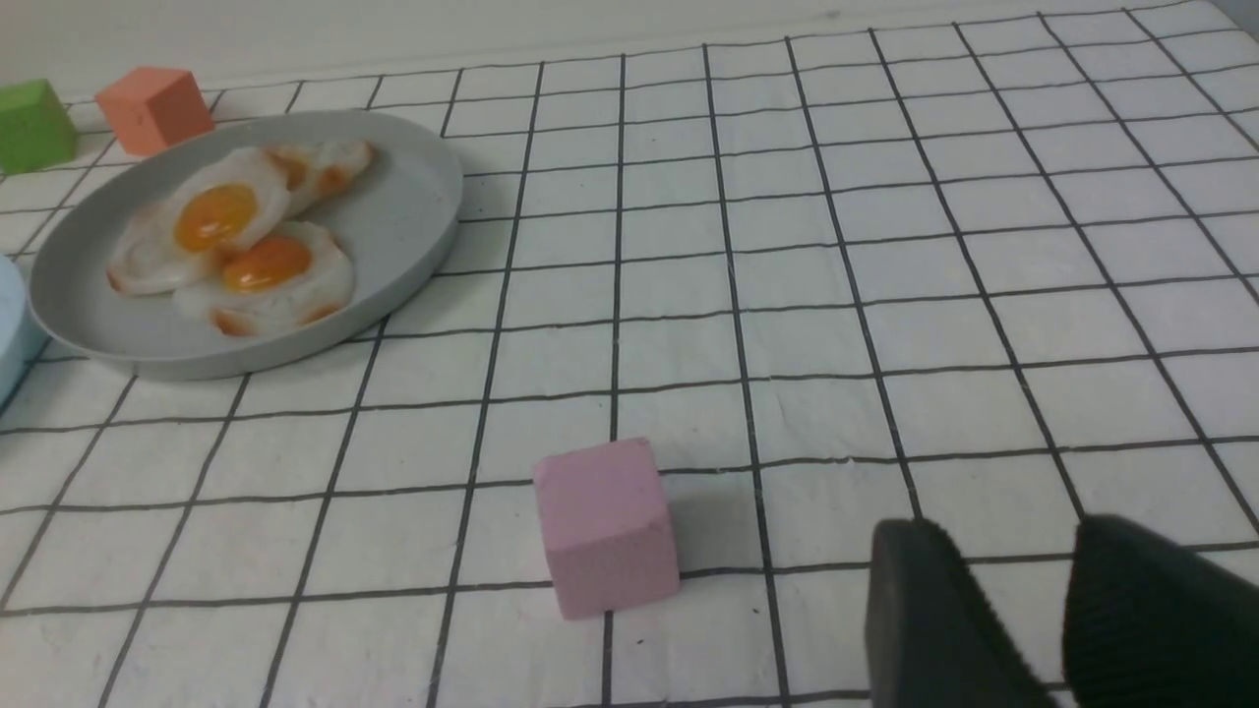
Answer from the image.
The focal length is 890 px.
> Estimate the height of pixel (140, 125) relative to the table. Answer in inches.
Its height is 0.8 in.
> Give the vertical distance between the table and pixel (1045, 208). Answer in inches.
It's 0.0 in up.
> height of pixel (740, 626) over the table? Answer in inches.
Its height is 0.0 in.
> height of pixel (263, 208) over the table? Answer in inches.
Its height is 0.8 in.
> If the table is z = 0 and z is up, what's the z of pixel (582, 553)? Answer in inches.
It's 1.3 in up.
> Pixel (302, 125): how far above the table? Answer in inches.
It's 0.6 in up.
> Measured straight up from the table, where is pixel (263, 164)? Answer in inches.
Its height is 1.0 in.
